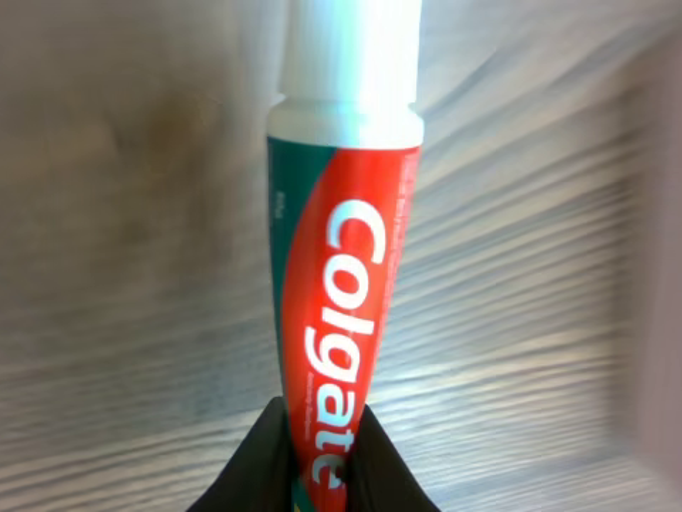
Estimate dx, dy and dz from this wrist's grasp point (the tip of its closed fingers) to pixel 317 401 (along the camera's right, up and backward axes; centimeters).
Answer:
(0.3, 1.2, 2.6)

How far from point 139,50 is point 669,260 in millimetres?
231

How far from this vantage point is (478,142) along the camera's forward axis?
0.18m

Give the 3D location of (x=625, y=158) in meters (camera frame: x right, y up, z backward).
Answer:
(0.115, 0.039, -0.192)

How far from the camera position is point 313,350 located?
0.218 ft

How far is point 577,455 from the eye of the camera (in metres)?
0.24

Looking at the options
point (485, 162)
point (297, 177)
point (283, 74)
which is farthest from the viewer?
point (485, 162)

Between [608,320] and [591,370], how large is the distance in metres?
0.03

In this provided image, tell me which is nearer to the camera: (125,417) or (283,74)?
(283,74)

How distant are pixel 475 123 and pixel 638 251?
9.8 cm

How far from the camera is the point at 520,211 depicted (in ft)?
0.62

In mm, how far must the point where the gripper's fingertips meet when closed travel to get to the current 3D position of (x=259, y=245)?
90

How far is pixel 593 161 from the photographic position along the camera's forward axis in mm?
189

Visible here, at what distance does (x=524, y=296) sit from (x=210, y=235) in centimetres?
13.4

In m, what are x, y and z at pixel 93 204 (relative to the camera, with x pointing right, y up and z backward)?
(-0.086, 0.018, -0.156)

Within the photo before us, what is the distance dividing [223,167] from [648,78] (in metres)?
0.17

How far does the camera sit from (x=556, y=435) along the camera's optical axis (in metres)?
0.23

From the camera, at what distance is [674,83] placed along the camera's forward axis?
184mm

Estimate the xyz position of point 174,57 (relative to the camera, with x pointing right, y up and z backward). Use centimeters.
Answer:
(-5.4, 6.5, -14.7)

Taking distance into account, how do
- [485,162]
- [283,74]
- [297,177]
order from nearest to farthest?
[297,177] → [283,74] → [485,162]

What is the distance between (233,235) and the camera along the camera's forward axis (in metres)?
0.17

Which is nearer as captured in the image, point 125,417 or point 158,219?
point 158,219

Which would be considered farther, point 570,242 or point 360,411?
point 570,242

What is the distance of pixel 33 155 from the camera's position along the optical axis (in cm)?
14.7

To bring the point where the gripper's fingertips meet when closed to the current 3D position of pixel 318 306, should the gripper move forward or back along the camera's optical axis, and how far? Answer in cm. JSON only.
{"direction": "back", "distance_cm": 3.1}

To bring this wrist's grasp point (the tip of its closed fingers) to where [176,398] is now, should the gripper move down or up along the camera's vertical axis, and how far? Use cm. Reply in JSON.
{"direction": "down", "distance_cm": 2.4}

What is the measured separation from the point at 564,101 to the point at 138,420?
0.21 metres
